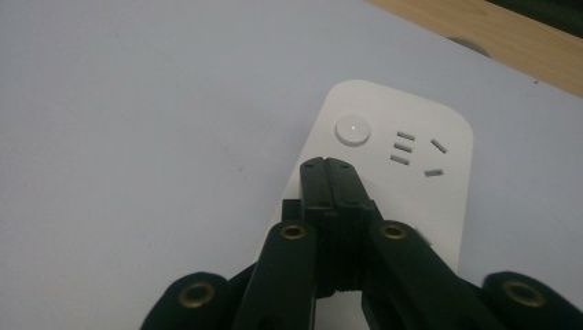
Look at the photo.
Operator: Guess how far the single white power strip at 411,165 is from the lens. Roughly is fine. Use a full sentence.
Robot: The single white power strip at 411,165 appears at a camera distance of 13 cm.
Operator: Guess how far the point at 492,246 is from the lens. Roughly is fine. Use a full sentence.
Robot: The point at 492,246 appears at a camera distance of 14 cm.
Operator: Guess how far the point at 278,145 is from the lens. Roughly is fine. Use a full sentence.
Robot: The point at 278,145 appears at a camera distance of 17 cm.
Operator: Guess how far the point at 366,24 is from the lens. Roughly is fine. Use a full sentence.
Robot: The point at 366,24 appears at a camera distance of 22 cm.
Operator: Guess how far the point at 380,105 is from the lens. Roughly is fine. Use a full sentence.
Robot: The point at 380,105 appears at a camera distance of 14 cm.
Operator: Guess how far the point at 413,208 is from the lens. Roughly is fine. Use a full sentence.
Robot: The point at 413,208 appears at a camera distance of 12 cm.
